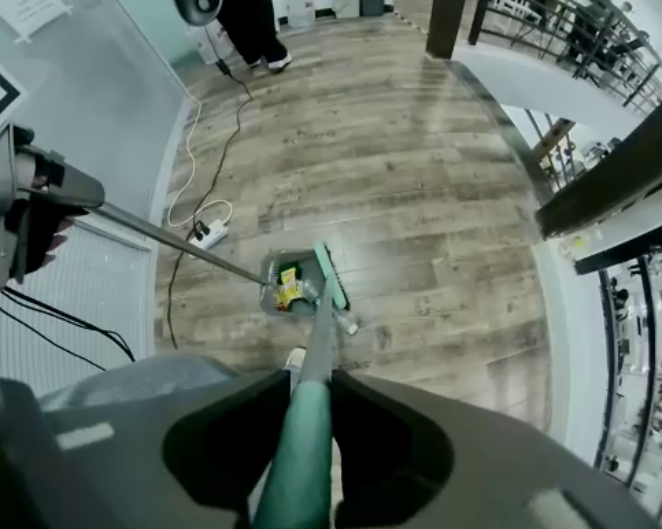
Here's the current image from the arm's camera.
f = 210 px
pixel (154, 332) camera range: 79.7 cm
distance from camera to pixel (472, 243): 76.5 cm
farther from lens, pixel (425, 151) or pixel (403, 346): pixel (425, 151)
which nearer pixel (217, 287) or pixel (433, 361): pixel (433, 361)
point-to-point distance pixel (403, 346)–pixel (217, 287): 78.8 cm
viewer distance to pixel (192, 211): 93.9 cm
3D distance between pixel (425, 151) and pixel (433, 361): 90.9 cm
pixel (154, 332) to pixel (472, 243) dist: 150.8 cm
